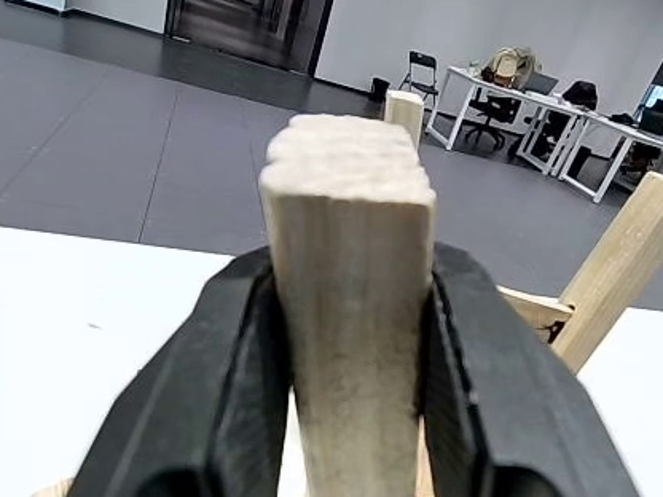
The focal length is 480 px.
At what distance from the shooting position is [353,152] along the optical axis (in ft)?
0.254

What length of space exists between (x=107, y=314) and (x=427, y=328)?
0.378m

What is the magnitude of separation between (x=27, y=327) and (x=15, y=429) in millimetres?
92

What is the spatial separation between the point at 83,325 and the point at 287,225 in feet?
1.201

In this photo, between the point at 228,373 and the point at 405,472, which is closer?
the point at 228,373

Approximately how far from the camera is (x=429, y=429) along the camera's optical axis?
0.077 m

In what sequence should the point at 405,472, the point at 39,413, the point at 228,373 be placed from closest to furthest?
1. the point at 228,373
2. the point at 405,472
3. the point at 39,413

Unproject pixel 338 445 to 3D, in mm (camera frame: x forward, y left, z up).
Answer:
(89, -1, -36)

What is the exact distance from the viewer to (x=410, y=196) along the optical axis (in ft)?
0.216

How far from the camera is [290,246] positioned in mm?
70

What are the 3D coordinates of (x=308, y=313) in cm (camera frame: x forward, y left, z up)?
(7.5, 0.3, -1.0)

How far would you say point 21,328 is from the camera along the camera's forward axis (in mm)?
365

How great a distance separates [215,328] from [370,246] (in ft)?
0.078

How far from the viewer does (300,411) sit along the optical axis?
0.087 metres

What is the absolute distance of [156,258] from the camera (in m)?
0.483

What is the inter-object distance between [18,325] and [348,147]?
371 millimetres

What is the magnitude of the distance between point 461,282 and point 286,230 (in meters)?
0.027

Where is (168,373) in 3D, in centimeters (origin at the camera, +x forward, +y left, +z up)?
(6.3, 2.0, -1.6)

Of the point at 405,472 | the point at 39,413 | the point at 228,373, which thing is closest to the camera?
the point at 228,373

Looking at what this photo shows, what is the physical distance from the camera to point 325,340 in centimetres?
7.7

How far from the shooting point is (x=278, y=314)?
0.258ft

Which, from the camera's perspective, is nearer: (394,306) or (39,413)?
(394,306)
